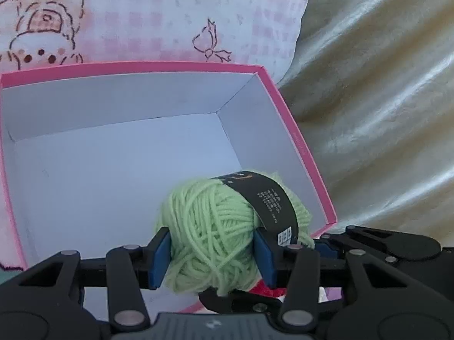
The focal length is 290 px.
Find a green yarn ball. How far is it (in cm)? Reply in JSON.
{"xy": [210, 221], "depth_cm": 14.0}
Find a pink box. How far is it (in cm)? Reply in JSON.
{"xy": [97, 142], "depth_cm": 29.9}
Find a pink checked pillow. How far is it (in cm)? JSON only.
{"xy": [212, 5], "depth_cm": 31.6}
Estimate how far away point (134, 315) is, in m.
0.062
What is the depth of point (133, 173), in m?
0.308
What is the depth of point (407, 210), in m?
0.510
